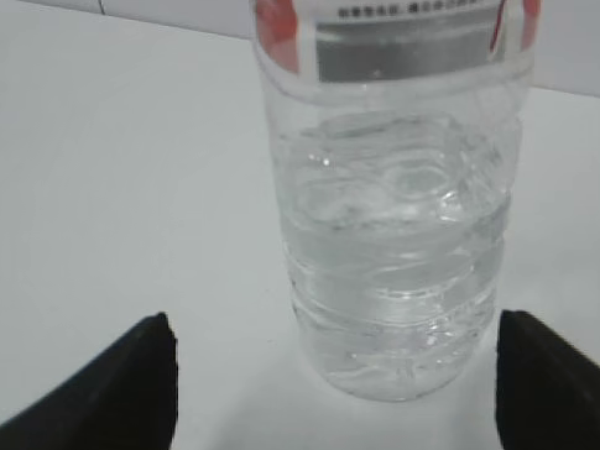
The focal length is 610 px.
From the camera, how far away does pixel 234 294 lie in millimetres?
231

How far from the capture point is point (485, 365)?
19.3 centimetres

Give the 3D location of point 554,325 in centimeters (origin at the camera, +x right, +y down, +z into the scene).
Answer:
(8.7, 3.4, 20.3)

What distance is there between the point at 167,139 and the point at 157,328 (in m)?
0.235

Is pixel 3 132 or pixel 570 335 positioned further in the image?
pixel 3 132

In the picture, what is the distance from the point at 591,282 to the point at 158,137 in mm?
230

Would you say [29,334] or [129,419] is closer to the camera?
[129,419]

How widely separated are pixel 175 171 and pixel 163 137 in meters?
0.038

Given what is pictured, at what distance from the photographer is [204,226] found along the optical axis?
10.55 inches

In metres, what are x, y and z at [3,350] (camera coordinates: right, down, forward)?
(-0.103, 0.044, 0.220)

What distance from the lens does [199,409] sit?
0.191m

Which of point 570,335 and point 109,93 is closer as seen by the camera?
point 570,335

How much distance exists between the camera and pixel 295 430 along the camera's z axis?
182 millimetres

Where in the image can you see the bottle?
(392,200)

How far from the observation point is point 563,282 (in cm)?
21.8

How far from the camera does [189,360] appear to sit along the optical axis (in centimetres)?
20.8

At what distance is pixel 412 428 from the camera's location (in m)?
0.178

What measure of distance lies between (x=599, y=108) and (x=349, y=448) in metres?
0.242
